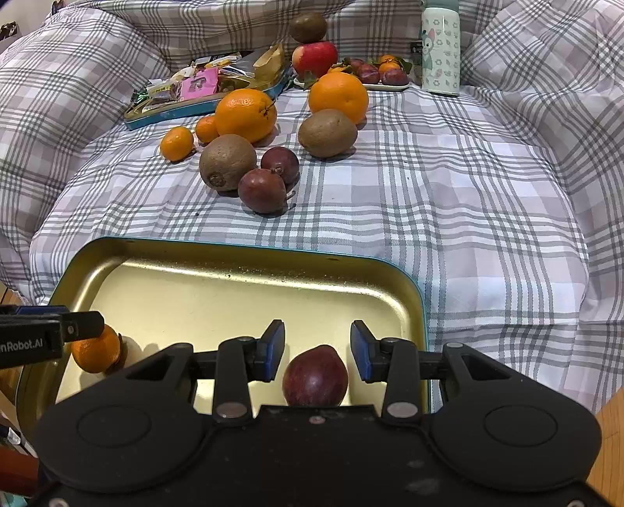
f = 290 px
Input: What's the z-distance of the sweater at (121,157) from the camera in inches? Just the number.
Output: Sweater not visible
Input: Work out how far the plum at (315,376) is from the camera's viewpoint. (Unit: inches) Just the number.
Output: 6.1
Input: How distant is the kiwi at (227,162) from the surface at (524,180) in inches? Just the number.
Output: 11.8
